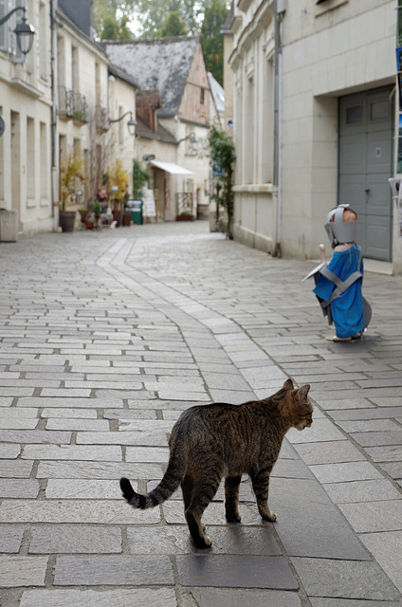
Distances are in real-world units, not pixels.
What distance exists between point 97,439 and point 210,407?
1392 mm

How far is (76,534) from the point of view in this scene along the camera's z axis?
328 centimetres

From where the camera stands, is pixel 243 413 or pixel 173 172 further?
pixel 173 172

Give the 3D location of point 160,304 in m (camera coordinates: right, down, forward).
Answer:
(-0.47, 0.02, 10.16)

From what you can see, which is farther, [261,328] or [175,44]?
[175,44]

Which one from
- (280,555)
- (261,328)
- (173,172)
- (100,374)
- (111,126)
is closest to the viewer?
(280,555)

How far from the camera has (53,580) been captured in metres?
2.87

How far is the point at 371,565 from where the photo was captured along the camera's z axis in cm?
311

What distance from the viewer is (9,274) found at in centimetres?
1319

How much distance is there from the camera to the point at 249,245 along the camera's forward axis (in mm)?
21391

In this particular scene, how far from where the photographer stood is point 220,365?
21.7 feet

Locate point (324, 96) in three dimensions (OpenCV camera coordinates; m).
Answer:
(2.27, -3.80, 15.91)

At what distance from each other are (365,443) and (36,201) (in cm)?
2388

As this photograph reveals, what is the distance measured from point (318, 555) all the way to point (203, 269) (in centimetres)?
1169

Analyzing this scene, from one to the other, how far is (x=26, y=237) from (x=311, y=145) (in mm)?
11172

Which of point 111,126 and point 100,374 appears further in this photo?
point 111,126

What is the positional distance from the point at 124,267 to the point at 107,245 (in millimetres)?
6676

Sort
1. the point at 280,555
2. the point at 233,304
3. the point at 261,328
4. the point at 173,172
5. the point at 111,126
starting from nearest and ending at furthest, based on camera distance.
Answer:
the point at 280,555, the point at 261,328, the point at 233,304, the point at 111,126, the point at 173,172

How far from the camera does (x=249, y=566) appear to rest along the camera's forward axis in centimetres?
307

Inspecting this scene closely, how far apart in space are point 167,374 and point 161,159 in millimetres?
42762

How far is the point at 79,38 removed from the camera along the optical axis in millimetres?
32469

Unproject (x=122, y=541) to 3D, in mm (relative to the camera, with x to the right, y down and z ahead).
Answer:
(-292, 886, 3240)

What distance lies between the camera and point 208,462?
3.17 meters
